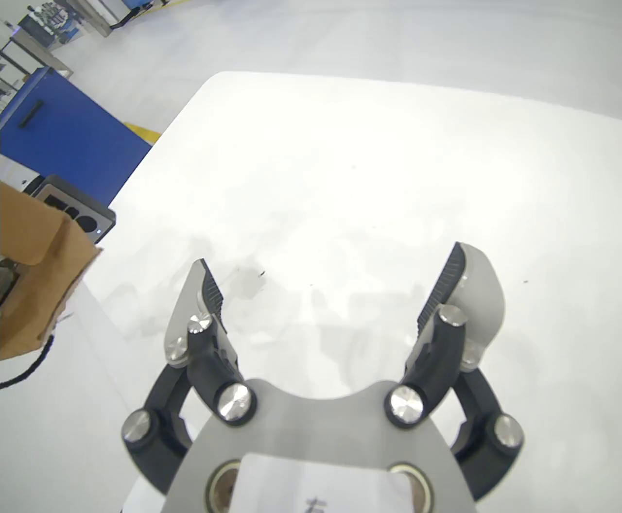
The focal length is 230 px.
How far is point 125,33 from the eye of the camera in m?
3.680

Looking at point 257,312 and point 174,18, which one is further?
point 174,18

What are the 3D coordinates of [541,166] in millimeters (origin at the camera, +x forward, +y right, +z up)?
(277, 272, 99)

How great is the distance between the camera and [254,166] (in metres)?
0.421

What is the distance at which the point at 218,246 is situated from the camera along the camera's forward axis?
378 mm

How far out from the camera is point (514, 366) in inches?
8.60

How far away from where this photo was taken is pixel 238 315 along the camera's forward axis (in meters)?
0.323

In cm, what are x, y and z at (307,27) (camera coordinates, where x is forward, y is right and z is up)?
(186.3, -9.4, 183.8)

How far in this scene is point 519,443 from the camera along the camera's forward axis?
0.060 m

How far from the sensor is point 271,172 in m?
0.404

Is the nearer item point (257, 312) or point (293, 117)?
point (257, 312)

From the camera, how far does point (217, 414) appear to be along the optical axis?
0.179ft

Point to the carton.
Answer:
(34,286)

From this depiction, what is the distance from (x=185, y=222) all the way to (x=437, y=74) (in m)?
1.541

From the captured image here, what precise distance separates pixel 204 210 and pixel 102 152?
1215 millimetres

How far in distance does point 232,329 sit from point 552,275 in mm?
378

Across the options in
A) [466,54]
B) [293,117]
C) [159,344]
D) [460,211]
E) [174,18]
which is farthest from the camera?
[174,18]

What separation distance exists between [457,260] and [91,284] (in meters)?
0.634
